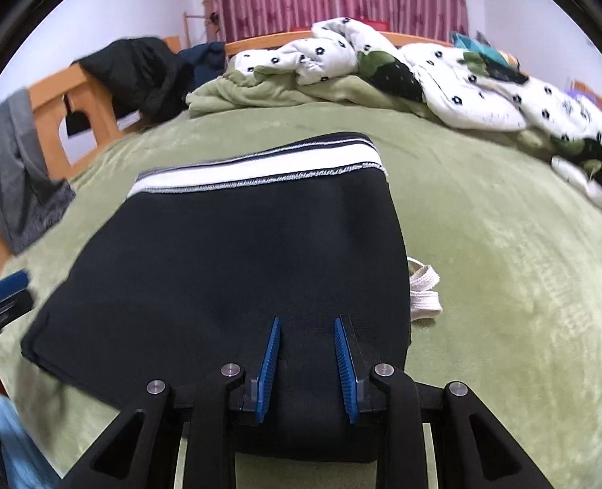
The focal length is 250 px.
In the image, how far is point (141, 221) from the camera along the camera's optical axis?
203 mm

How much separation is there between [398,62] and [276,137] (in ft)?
1.34

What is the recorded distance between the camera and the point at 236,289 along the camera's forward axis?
0.14 m

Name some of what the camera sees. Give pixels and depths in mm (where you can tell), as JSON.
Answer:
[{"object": "white drawstring", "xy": [422, 293], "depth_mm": 150}, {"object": "pants", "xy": [242, 259], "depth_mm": 154}, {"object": "green cover", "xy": [253, 90], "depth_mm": 619}, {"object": "grey garment", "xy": [16, 167]}, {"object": "crumpled white flowered quilt", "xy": [483, 85], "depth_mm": 400}]

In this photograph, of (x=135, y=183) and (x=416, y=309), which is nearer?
(x=416, y=309)

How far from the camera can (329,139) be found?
20.6cm

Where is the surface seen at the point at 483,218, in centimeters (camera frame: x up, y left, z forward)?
(3.4, -21.2, 23.2)

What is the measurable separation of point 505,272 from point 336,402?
0.662ft

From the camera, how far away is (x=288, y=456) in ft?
0.27

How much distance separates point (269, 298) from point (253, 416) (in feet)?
0.25

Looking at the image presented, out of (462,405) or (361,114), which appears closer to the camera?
(462,405)

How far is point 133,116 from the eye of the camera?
0.73 meters

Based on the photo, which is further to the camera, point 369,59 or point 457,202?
point 369,59

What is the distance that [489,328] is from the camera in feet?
0.46

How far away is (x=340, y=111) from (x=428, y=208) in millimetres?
399

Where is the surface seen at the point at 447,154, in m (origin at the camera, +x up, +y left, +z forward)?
(0.160, -0.250, 0.355)

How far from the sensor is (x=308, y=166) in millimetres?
193

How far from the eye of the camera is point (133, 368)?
0.348ft
